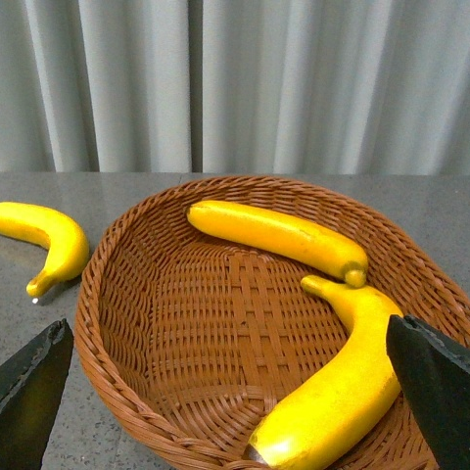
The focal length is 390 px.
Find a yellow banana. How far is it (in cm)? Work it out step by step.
Pixel: (294, 237)
Edge pixels: (193, 204), (367, 267)
Size in pixels = √((367 - 193)² + (267 - 204)²) = 185 px
Physical size ≈ 18.1 cm
Distance from the camera = focal length × physical size / size in pixels = 390 × 18.1 / 185 = 38.2 cm
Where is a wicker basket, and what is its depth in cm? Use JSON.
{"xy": [200, 330], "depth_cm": 31.2}
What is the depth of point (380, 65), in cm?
57.0
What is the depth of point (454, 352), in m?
0.083
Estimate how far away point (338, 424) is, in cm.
20.4
